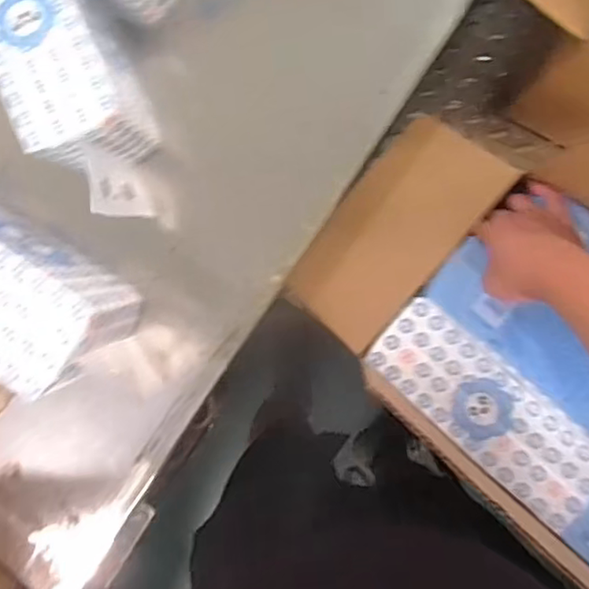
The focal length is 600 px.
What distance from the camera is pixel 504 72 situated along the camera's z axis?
92.8 cm

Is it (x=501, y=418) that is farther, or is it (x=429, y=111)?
(x=429, y=111)

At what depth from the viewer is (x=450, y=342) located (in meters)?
0.64

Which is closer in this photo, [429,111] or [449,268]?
[449,268]

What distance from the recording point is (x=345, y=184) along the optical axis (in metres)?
0.64

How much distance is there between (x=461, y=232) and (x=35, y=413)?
19.35 inches

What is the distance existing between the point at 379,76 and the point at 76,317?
0.41 metres

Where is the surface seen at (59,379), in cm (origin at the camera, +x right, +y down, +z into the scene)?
(-19.3, 6.6, 50.3)

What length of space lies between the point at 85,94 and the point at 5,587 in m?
0.51

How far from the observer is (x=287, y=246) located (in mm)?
638

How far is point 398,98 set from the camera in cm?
63.1

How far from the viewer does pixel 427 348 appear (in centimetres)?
64.3

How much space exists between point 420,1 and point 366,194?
0.22m

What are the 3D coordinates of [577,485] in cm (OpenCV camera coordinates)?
(27.0, 17.4, 64.2)

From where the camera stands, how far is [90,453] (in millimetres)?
653

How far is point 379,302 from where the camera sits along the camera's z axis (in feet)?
2.15

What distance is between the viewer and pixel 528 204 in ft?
2.06

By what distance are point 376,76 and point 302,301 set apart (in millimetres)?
262

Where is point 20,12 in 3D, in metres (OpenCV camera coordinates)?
(-0.245, -0.250, 0.483)

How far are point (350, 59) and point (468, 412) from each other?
39.7 centimetres

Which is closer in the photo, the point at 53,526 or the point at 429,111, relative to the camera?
the point at 53,526
